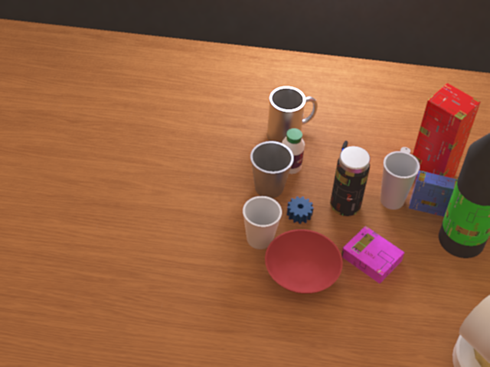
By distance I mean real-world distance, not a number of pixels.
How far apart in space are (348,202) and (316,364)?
1.073 ft

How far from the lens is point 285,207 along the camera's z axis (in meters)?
1.649

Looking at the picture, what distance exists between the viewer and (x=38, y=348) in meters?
1.431

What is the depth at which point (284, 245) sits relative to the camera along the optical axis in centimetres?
156.8

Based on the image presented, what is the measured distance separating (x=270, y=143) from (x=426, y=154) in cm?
30.3

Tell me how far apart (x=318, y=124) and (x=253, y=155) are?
9.20 inches

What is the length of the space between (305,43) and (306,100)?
1.223 feet

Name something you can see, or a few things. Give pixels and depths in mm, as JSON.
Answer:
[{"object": "bottle", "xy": [295, 148], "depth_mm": 1655}, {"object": "cup", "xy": [262, 216], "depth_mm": 1588}]

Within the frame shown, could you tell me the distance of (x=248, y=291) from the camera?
4.987 ft

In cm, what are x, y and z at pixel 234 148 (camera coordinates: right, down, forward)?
(-2.1, -7.1, 174.5)

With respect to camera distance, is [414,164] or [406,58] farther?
[406,58]

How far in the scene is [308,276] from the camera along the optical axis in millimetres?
1542

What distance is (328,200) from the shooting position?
5.461 feet

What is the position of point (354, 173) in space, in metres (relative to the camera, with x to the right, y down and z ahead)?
(0.199, -0.019, 1.541)

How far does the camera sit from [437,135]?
1596mm

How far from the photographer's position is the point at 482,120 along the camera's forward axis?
182.6 centimetres

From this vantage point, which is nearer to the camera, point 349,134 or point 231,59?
point 349,134

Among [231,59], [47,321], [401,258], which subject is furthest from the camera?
[231,59]
